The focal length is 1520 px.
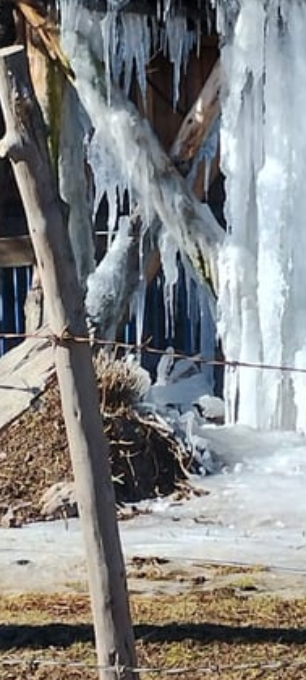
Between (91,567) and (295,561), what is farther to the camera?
(295,561)

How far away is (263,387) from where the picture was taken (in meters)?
10.7

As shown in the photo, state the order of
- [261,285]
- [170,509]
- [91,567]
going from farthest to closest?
1. [261,285]
2. [170,509]
3. [91,567]

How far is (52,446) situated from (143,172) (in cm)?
219

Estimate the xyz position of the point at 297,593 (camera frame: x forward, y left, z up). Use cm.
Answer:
(690, -64, -112)

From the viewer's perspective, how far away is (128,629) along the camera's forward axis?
11.8ft

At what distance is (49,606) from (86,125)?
17.3 feet

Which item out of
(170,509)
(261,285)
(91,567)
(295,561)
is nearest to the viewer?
(91,567)

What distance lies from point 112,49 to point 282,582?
473 centimetres

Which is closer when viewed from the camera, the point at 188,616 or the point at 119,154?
the point at 188,616

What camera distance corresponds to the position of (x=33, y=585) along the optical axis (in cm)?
723

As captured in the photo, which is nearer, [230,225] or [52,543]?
[52,543]

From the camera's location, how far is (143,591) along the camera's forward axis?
6.93 metres

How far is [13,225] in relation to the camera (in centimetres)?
1524

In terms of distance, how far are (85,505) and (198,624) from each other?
2838mm

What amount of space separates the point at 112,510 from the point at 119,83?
24.8 ft

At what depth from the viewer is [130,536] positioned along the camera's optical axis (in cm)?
829

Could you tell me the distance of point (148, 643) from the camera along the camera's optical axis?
6.04 m

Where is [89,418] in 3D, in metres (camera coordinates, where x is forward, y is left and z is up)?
(3.55, 0.15, -0.18)

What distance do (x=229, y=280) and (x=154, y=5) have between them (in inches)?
79.5

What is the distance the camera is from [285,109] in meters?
10.6

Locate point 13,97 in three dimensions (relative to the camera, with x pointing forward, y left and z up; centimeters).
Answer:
(358, 33, 57)

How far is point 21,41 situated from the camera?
11.8 m
